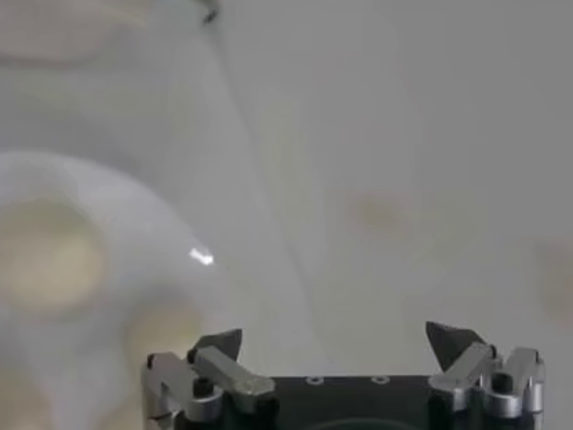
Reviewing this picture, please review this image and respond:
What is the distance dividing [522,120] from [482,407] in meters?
0.47

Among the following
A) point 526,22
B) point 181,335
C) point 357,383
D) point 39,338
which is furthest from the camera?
point 526,22

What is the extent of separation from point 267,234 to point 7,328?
0.38 m

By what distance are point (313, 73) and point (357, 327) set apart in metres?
0.36

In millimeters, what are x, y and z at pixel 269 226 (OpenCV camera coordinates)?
(-24, 18, 666)

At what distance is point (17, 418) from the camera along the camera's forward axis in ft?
0.98

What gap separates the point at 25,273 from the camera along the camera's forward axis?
1.135ft

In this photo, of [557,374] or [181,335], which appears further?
[557,374]

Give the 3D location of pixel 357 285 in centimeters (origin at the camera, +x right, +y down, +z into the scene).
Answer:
(9.9, 9.9, 62.4)

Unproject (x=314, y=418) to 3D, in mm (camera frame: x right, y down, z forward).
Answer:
(9, 64, 140)

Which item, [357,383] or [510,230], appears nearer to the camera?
[357,383]

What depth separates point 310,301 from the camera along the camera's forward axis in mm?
653

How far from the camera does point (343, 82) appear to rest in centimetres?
61.1

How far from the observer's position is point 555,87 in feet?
1.65

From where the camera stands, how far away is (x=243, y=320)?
52.5 cm

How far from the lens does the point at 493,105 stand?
21.02 inches

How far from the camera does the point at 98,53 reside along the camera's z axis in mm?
532

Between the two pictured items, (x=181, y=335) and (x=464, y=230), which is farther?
(x=464, y=230)

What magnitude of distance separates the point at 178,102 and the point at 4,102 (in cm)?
24.4

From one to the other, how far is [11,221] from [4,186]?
3.0cm

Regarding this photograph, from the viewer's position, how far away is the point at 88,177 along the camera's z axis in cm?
44.0

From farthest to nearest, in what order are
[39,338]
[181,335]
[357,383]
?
[181,335]
[39,338]
[357,383]

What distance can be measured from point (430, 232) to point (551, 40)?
0.856ft
